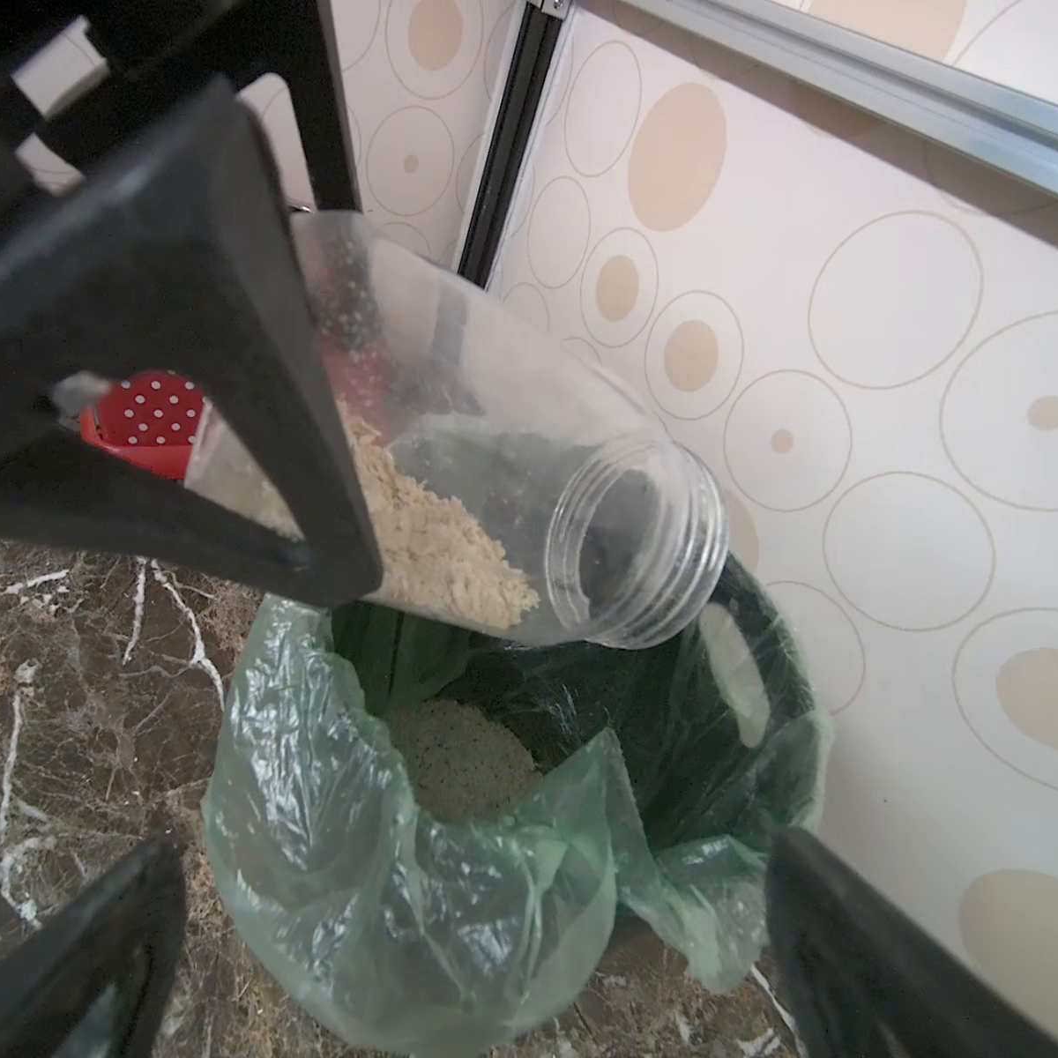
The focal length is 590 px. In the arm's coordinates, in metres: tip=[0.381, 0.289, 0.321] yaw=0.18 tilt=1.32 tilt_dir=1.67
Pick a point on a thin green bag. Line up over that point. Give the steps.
Thin green bag: pixel (431, 931)
Going straight down, the gripper lands at: (394, 966)
Offset right in the image ≈ 0.007 m
Offset up in the image ≈ 0.006 m
Image right, in the arm's axes = (cos(yaw), sin(yaw)) = (cos(0.18), sin(0.18)) = (0.984, 0.179)
Image up, in the arm's axes = (-sin(yaw), cos(yaw)) = (-0.179, 0.984)
Move = offset right * image right + offset up * image up = 0.007 * (0.984, 0.179) + 0.006 * (-0.179, 0.984) = (0.006, 0.007) m
New position = tip + move = (0.381, 0.289) + (0.006, 0.007) = (0.387, 0.296) m
Distance to move = sqrt(0.006^2 + 0.007^2) = 0.009 m
Lined up to begin with (within 0.02 m)? 0.009 < 0.02, so yes
